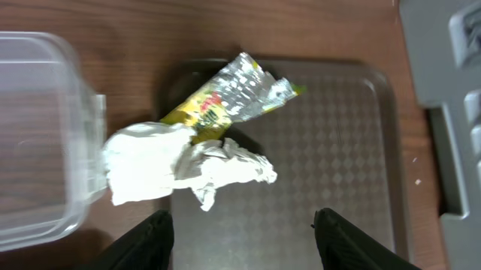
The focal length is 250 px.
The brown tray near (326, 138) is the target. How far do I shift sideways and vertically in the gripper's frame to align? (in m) 0.106 metres to the right, 0.065 metres down
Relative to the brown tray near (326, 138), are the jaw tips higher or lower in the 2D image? Lower
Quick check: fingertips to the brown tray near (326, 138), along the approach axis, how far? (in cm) Approximately 20.2 centimetres
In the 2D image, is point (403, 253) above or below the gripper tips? Below
